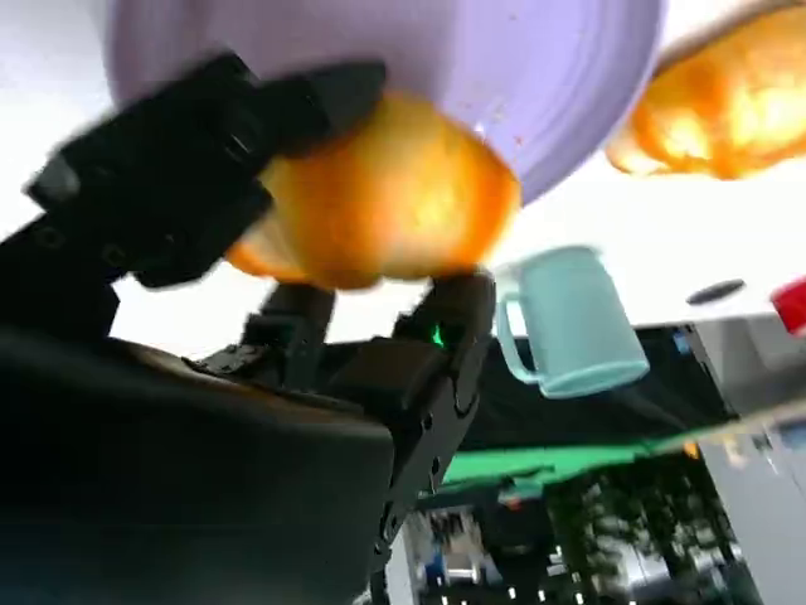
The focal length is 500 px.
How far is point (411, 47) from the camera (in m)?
0.191
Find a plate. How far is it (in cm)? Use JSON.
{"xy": [544, 76], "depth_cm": 20.9}
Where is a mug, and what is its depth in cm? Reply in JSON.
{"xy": [583, 340], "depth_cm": 33.7}
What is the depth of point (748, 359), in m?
1.813
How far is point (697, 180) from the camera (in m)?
0.315
